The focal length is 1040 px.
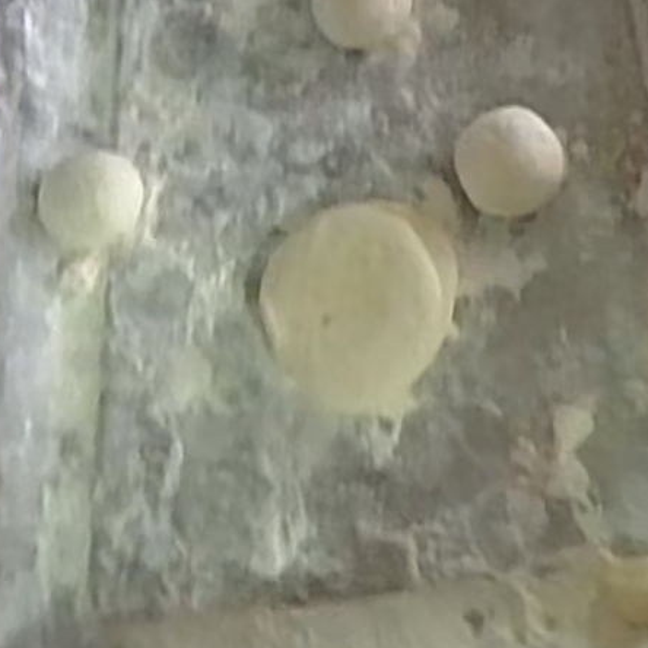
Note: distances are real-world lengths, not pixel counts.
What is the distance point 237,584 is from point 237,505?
0.113ft

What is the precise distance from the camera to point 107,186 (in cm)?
54.0

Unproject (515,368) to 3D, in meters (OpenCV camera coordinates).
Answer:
(0.089, 0.021, 0.479)

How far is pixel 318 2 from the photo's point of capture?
1.836 feet

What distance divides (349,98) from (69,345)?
0.187 metres

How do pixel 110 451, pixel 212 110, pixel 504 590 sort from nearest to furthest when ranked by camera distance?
pixel 504 590, pixel 110 451, pixel 212 110

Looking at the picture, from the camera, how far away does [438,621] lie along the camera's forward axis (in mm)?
449

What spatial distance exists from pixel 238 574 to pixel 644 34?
1.113 ft

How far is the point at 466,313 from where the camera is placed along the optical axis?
49.1cm

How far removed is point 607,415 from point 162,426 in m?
0.204

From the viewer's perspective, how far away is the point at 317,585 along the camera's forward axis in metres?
0.461

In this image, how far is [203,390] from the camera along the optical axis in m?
0.504

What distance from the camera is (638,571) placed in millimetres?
425

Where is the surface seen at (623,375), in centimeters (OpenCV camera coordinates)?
(13.7, 2.4, 46.5)

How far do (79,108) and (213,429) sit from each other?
0.665ft

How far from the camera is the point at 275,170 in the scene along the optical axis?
541mm

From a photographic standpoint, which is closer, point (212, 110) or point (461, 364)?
point (461, 364)

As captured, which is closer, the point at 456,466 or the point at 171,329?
the point at 456,466

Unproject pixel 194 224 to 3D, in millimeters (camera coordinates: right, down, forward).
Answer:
(-64, -51, 539)

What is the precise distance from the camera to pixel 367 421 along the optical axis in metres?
0.487

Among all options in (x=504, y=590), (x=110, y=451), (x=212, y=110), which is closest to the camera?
(x=504, y=590)

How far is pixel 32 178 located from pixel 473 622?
1.002 feet
